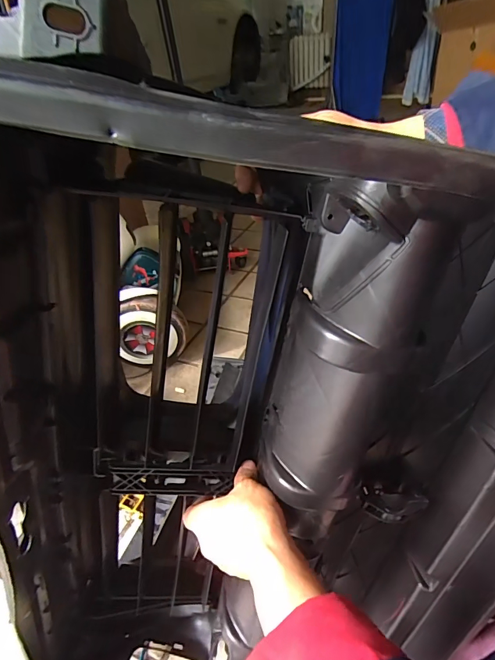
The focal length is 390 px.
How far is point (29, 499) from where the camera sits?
385mm

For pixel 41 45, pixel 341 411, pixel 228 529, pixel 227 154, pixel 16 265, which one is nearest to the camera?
pixel 227 154

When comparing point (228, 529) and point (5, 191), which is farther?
point (228, 529)

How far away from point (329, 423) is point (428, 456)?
0.257 metres

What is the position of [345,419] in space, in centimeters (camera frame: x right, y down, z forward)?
(8.2, 7.6, 32.3)

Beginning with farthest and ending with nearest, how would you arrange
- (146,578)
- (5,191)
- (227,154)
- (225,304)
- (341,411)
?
1. (225,304)
2. (146,578)
3. (341,411)
4. (5,191)
5. (227,154)

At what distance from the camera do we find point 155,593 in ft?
2.057

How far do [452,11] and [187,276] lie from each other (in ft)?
6.034

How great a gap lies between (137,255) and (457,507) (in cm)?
117.7

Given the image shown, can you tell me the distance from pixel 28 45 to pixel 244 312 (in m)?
1.324

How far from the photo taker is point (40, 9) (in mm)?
208

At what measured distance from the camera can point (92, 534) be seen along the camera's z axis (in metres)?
0.637

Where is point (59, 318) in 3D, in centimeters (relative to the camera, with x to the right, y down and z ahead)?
(-16.5, -0.9, 34.7)

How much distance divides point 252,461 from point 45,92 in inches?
15.58

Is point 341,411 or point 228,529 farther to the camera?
point 228,529

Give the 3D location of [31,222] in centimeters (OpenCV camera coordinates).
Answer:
(-15.1, -7.5, 28.0)

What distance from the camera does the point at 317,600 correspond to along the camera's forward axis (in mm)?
270

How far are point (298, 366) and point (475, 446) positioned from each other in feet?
0.868

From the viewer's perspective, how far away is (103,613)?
0.594 meters

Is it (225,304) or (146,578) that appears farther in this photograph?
(225,304)

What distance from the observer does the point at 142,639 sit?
621mm

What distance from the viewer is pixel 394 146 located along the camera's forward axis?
0.583ft

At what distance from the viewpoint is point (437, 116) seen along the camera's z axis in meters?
0.308
